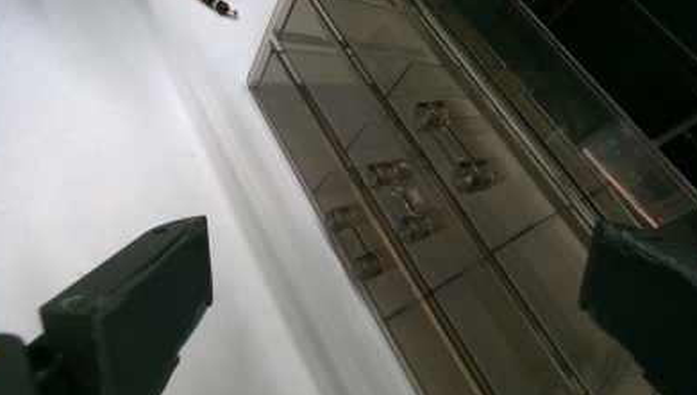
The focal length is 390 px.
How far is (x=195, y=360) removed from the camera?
136 mm

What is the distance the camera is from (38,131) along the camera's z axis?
15.5 centimetres

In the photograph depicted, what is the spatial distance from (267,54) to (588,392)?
0.198 m

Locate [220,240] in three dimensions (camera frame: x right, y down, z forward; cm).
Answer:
(-5.4, 1.8, 16.6)

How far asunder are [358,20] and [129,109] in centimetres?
11.2

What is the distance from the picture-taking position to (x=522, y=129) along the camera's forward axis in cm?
12.1

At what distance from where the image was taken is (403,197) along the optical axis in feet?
0.502

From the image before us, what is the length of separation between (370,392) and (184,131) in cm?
14.6

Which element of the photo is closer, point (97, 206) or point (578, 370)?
point (578, 370)

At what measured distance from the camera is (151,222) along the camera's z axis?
15.6 centimetres

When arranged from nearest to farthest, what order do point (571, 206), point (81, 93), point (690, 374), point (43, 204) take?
1. point (690, 374)
2. point (571, 206)
3. point (43, 204)
4. point (81, 93)

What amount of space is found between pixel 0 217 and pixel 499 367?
180 millimetres

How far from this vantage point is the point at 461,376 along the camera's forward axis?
149 millimetres

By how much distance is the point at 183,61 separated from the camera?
0.701 feet

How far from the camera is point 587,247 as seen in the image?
0.109m

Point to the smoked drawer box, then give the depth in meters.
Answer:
(442, 190), 0.142 meters

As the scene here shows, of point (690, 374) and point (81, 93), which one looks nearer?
point (690, 374)

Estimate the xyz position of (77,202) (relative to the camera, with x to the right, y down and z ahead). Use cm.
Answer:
(-10.2, 0.2, 14.7)
